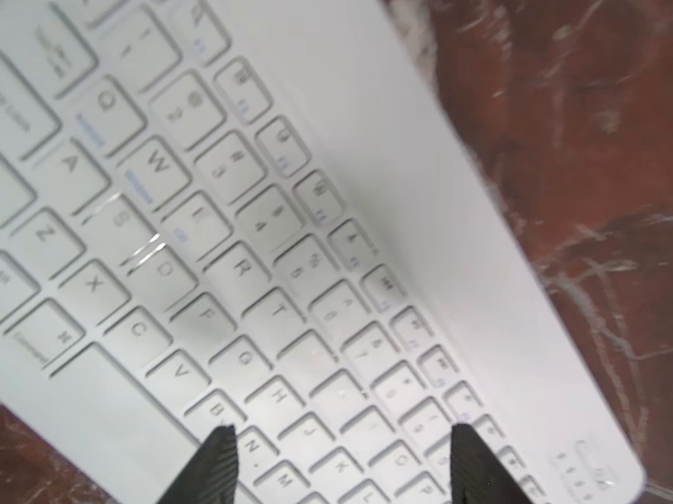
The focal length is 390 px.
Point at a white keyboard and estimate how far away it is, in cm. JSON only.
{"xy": [206, 210], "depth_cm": 10.8}
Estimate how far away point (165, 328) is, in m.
0.11
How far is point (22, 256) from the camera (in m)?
0.10
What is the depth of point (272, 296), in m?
0.12
